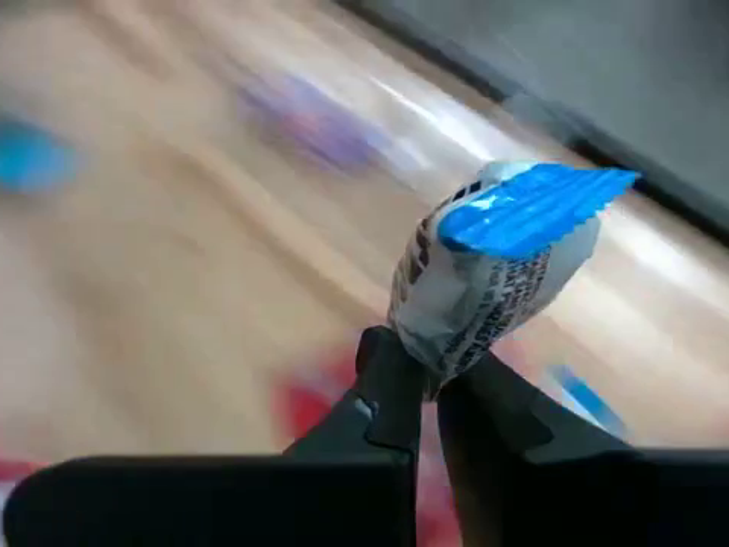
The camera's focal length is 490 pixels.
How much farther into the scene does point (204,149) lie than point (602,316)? 6.9 centimeters.
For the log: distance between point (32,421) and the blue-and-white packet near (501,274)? 27.8 centimeters.
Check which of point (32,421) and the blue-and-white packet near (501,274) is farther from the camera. Point (32,421).
